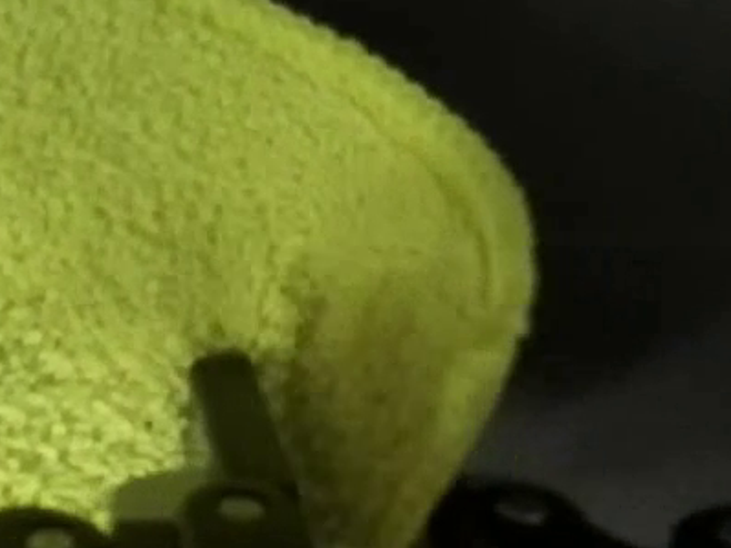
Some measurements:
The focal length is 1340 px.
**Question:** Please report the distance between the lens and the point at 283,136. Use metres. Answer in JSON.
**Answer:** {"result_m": 0.156}

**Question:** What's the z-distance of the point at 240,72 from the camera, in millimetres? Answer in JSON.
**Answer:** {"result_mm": 155}

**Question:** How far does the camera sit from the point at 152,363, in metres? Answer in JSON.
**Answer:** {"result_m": 0.161}

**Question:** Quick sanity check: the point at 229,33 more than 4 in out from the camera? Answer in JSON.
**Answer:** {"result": true}

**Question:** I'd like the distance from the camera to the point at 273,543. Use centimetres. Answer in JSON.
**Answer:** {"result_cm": 12.1}

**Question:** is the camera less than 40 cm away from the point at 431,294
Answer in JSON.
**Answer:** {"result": true}

